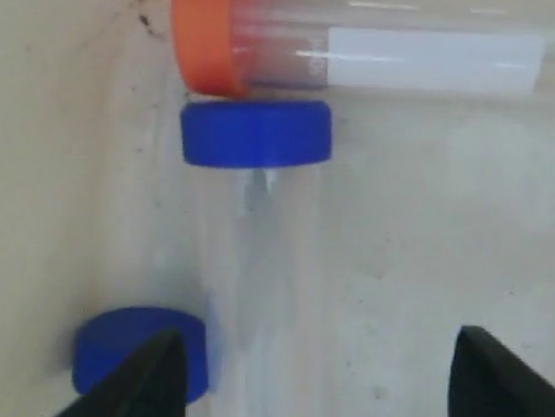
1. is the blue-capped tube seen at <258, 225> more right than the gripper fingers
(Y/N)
N
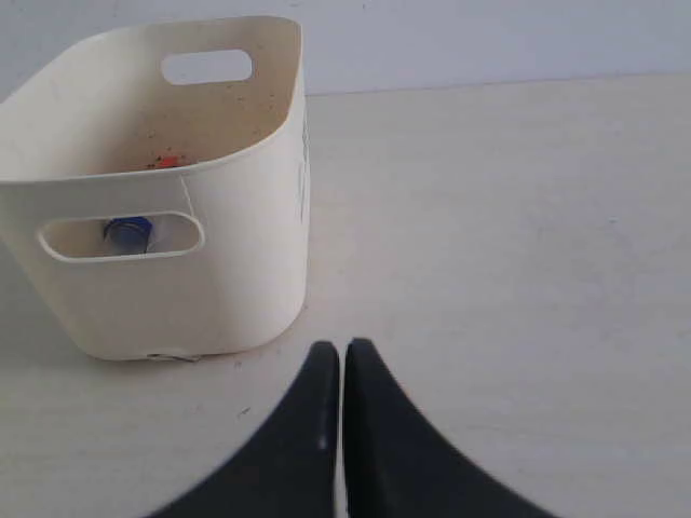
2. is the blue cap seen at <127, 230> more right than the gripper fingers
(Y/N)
N
